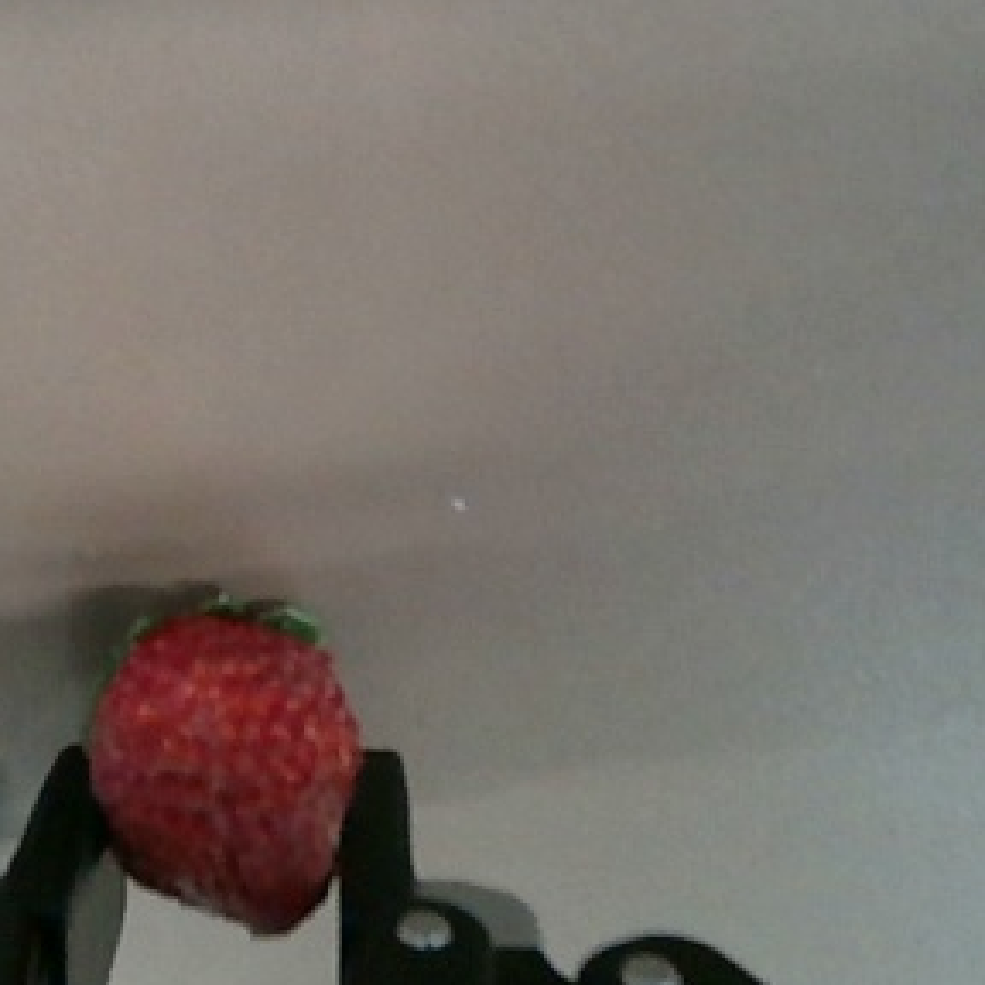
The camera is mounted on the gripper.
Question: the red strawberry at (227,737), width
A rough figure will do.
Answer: Looks like 3 cm.

